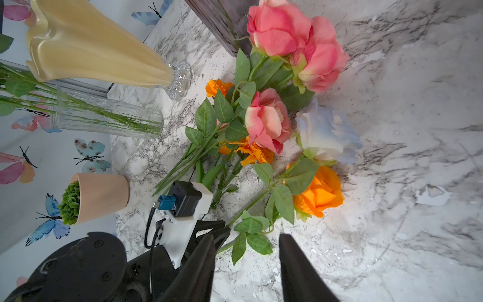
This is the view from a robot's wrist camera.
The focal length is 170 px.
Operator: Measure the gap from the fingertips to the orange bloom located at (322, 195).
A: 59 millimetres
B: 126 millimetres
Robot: B
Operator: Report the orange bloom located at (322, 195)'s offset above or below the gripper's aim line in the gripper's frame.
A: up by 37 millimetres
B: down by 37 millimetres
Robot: B
